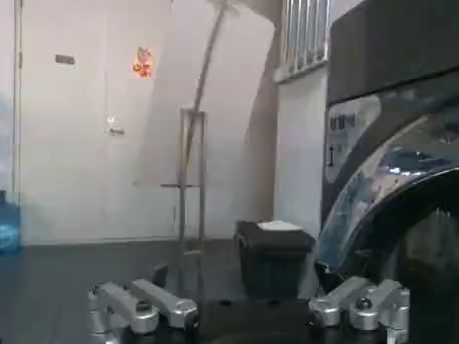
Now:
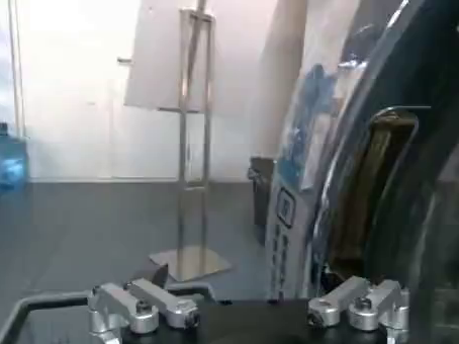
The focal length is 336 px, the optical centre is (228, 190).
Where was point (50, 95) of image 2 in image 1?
[46, 164]
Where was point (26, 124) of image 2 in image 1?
[22, 191]
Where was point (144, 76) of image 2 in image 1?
[150, 161]
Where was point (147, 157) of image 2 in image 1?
[136, 219]
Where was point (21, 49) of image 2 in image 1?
[22, 123]
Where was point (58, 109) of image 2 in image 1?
[53, 176]
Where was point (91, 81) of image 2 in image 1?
[86, 150]
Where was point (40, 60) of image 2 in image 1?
[39, 132]
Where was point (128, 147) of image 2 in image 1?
[119, 210]
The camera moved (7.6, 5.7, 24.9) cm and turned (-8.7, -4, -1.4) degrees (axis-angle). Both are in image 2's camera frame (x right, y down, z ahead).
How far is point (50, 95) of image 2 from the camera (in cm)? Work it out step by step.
Same point in image 1: (46, 164)
Lens distortion: small
With the camera's turn undone = (46, 164) rotated by (8.7, 4, 1.4) degrees = (73, 109)
Shift in x = 73 - 50 = 23 px
Pixels from centre = 73 - 228 = -155 px
Depth = (focal length * move right - pixels from centre * move ahead) / shift = (336 * 7.6 - (-155) * 24.9) / 23 = (2553.6 - (-3859.5)) / 23 = 6413.1 / 23 = 278.8 cm
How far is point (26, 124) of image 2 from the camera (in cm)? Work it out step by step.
Same point in image 1: (22, 191)
Lens distortion: small
With the camera's turn undone = (22, 191) rotated by (8.7, 4, 1.4) degrees = (51, 136)
Shift in x = 51 - 26 = 25 px
Pixels from centre = 51 - 228 = -177 px
Depth = (focal length * move right - pixels from centre * move ahead) / shift = (336 * 7.6 - (-177) * 24.9) / 25 = (2553.6 - (-4407.3)) / 25 = 6960.9 / 25 = 278.4 cm
